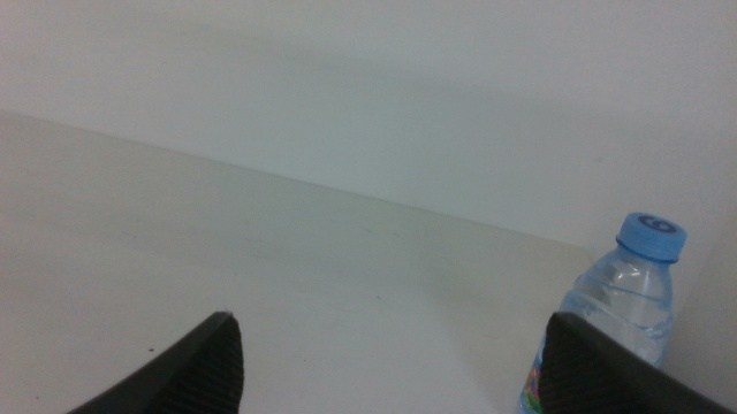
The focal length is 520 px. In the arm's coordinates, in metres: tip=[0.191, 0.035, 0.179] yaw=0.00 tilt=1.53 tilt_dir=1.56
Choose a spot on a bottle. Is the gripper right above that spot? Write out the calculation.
Bottle: pixel (620, 294)
Where the gripper would land: below the picture
Error right in the picture ≈ 0.136 m
Error up in the picture ≈ 0.137 m
Picture right, in the arm's axes = (cos(yaw), sin(yaw)) = (cos(0.00), sin(0.00)) = (1.000, 0.000)
Picture up, in the arm's axes = (-sin(yaw), cos(yaw)) = (0.000, 1.000)
Move = error right · picture right + error up · picture up = 0.136 · (1.000, 0.000) + 0.137 · (0.000, 1.000) = (0.136, 0.137) m
Goal = tip + move = (0.191, 0.035) + (0.136, 0.137) = (0.327, 0.172) m
Distance to move = √(0.136² + 0.137²) = 0.193 m
Lined up (within 0.02 m)? 0.193 ≥ 0.02, so no
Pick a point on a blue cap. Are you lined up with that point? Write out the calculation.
Blue cap: pixel (651, 236)
Where the gripper would land: below the picture
Error right in the picture ≈ 0.136 m
Error up in the picture ≈ 0.134 m
Picture right, in the arm's axes = (cos(yaw), sin(yaw)) = (cos(0.00), sin(0.00)) = (1.000, 0.000)
Picture up, in the arm's axes = (-sin(yaw), cos(yaw)) = (0.000, 1.000)
Move = error right · picture right + error up · picture up = 0.136 · (1.000, 0.000) + 0.134 · (0.000, 1.000) = (0.136, 0.134) m
Goal = tip + move = (0.191, 0.035) + (0.136, 0.134) = (0.327, 0.169) m
Distance to move = √(0.136² + 0.134²) = 0.191 m
Lined up (within 0.02 m)? 0.191 ≥ 0.02, so no
